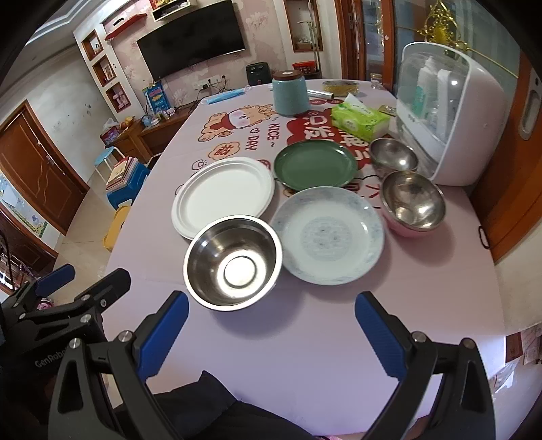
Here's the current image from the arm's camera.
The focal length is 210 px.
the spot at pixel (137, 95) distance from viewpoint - 168.1 cm
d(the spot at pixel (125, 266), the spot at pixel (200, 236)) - 23.9 cm
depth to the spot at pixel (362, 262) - 28.3 cm
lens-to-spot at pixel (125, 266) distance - 38.1 cm
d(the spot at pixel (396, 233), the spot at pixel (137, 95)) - 284.4 cm
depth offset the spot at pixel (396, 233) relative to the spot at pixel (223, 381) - 7.3 cm
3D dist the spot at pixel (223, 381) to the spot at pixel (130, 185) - 128.1 cm
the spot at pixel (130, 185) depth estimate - 106.5 cm
